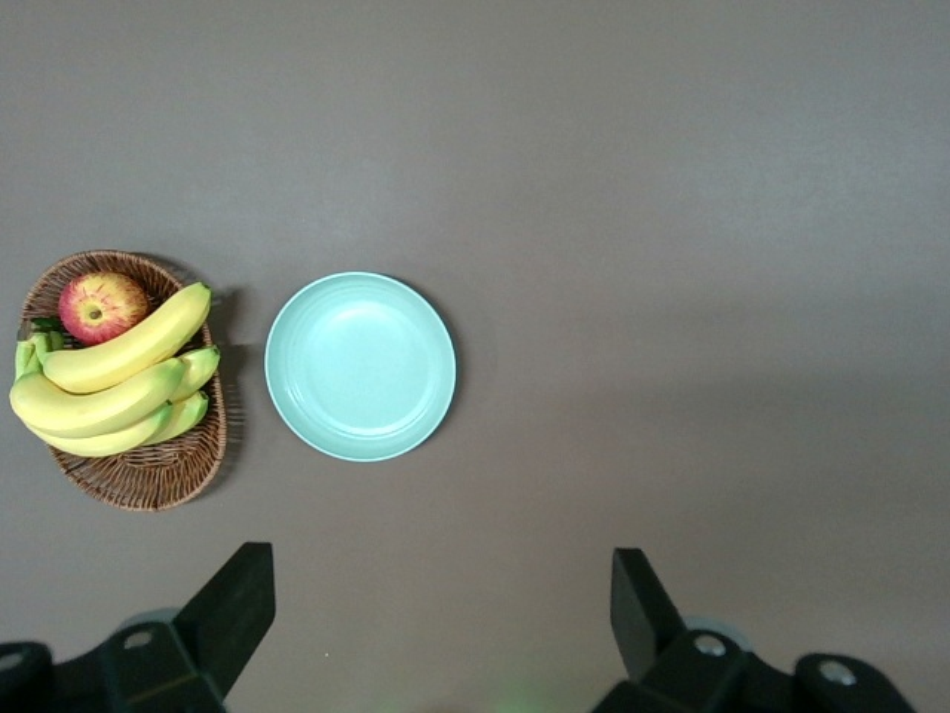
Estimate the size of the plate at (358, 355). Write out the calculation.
Real size ≈ 19.8 cm
Edges: (264, 366), (454, 366)
Size in the image = 454 - 264 = 190 px
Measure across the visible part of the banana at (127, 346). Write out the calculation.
Real size ≈ 15.9 cm
Edges: (54, 382), (208, 308)
Size in the image = √((208 - 54)² + (382 - 308)²) = 171 px
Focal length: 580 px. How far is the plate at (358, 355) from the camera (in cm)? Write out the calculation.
Depth = focal length · real size / size in the image = 580 · 19.8 / 190 = 60.4 cm
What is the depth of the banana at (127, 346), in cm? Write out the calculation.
Depth = focal length · real size / size in the image = 580 · 15.9 / 171 = 53.9 cm
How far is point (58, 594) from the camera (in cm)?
68.5
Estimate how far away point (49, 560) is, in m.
0.677
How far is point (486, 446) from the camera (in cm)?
62.9
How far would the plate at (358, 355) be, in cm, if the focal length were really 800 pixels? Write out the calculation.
Depth = focal length · real size / size in the image = 800 · 19.8 / 190 = 83.4 cm
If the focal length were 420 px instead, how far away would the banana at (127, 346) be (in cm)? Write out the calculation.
Depth = focal length · real size / size in the image = 420 · 15.9 / 171 = 39.1 cm
